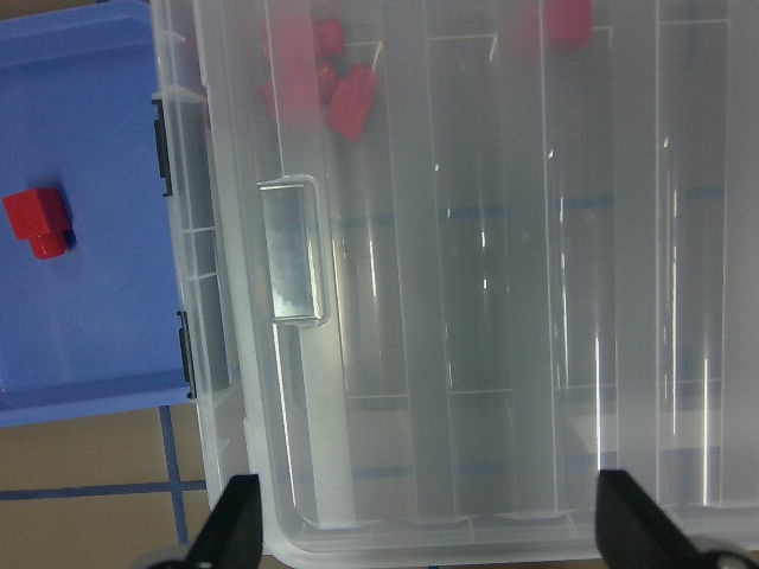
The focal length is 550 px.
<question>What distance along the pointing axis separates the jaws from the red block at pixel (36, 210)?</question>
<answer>0.31 metres.</answer>
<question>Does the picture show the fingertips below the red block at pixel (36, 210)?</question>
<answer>Yes.</answer>
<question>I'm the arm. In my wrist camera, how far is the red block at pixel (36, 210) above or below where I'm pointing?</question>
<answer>Up: 0.09 metres.</answer>
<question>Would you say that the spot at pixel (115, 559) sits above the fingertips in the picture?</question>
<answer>No.</answer>
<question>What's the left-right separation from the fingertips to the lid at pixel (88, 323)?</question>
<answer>Left: 0.28 metres.</answer>
